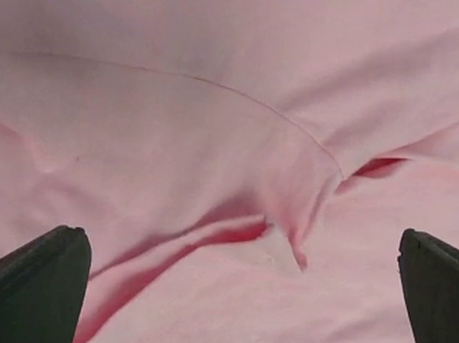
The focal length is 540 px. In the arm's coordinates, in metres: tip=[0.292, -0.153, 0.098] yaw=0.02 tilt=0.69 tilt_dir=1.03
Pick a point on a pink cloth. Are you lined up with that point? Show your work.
Pink cloth: at (240, 91)
Going straight down, the gripper lands at: (166, 165)
Gap right in the picture ≈ 0.036 m
Gap up in the picture ≈ 0.026 m
Picture right, in the arm's axes = (cos(yaw), sin(yaw)) = (cos(0.02), sin(0.02)) = (1.000, 0.020)
Picture up, in the arm's axes = (-sin(yaw), cos(yaw)) = (-0.020, 1.000)
Move = gap right × picture right + gap up × picture up = 0.036 × (1.000, 0.020) + 0.026 × (-0.020, 1.000) = (0.035, 0.027) m
Goal = tip + move = (0.292, -0.153) + (0.035, 0.027) = (0.327, -0.126) m
Length of the move = √(0.035² + 0.027²) = 0.044 m
Lined up (within 0.02 m)? 0.044 ≥ 0.02, so no
